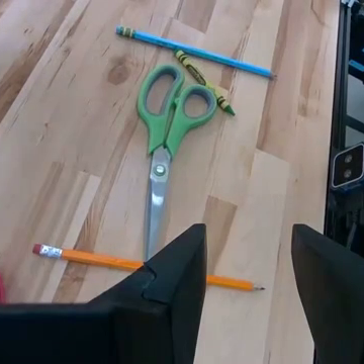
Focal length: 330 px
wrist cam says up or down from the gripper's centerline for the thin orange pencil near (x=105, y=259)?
down
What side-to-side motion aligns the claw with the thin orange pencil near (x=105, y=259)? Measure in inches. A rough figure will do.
left by 4
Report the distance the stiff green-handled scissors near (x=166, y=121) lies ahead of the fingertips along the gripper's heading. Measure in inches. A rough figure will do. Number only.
9
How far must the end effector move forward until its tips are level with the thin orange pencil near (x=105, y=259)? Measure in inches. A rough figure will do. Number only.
5
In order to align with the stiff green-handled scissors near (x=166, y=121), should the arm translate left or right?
left
